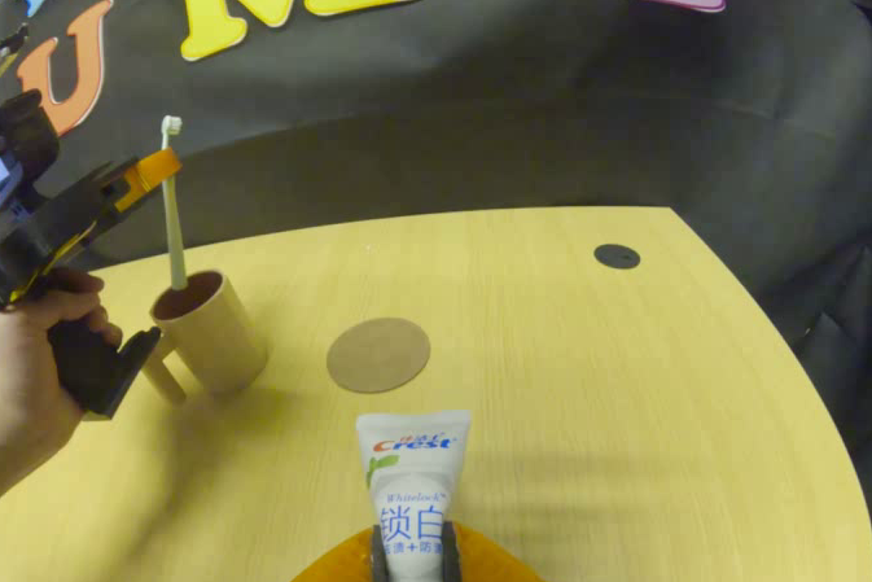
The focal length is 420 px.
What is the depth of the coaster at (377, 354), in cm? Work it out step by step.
True size ≈ 8.9 cm
Edges: (328, 355), (429, 355)
Size in the image = 429 - 328 = 101 px
Depth = focal length × true size / size in the image = 420 × 8.9 / 101 = 37.0 cm
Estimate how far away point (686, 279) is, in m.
0.375
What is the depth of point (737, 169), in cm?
39.3
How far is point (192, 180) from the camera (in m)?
0.495
